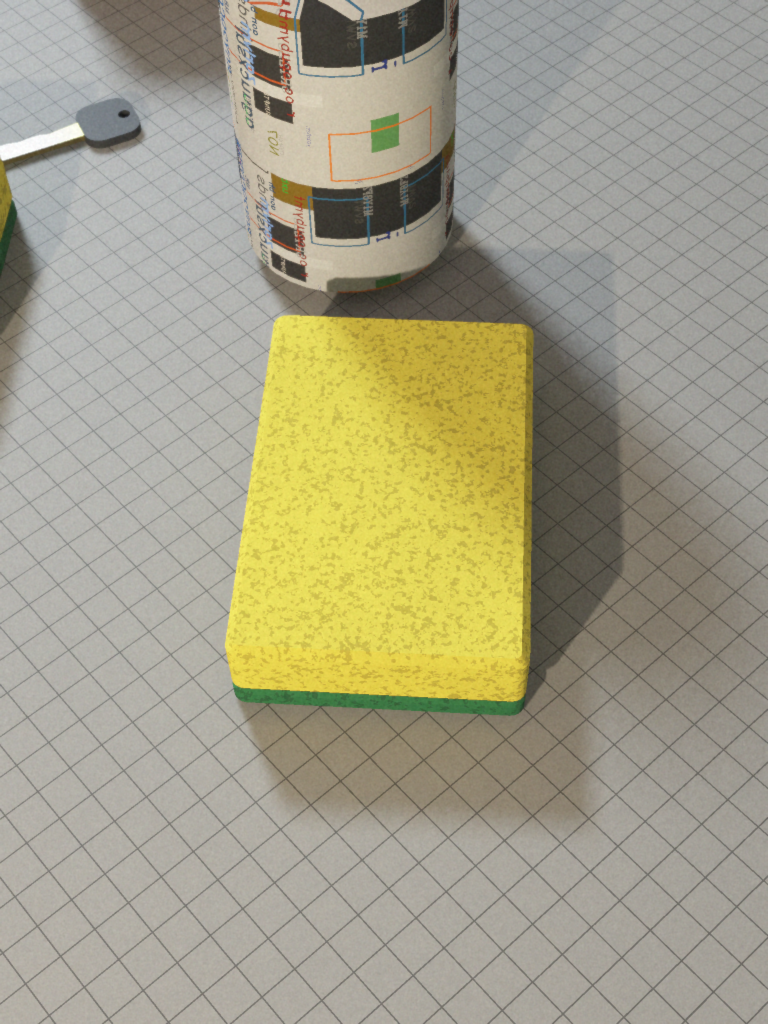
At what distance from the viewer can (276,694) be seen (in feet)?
1.148

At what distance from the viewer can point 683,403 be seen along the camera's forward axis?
1.339 ft

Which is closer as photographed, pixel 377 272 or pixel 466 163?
pixel 377 272

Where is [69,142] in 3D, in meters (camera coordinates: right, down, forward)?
(-0.102, -0.120, 0.476)

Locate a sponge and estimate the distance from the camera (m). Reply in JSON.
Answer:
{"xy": [388, 519], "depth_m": 0.356}

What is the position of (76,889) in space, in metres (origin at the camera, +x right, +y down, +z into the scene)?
(-0.069, 0.084, 0.327)

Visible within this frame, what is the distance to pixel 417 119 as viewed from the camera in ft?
1.268

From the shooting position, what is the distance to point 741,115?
48.1cm

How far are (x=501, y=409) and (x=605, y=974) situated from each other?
5.55 inches

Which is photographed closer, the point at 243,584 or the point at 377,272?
the point at 243,584

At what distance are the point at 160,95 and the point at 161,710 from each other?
0.767 feet

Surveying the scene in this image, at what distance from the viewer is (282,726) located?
1.151ft

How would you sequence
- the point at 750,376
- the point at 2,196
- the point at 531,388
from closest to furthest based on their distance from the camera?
the point at 531,388 < the point at 750,376 < the point at 2,196

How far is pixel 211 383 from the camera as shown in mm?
416

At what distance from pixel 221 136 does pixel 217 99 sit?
0.063ft

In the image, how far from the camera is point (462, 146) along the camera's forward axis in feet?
1.555

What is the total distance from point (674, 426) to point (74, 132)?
0.718ft

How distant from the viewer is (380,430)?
37.3cm
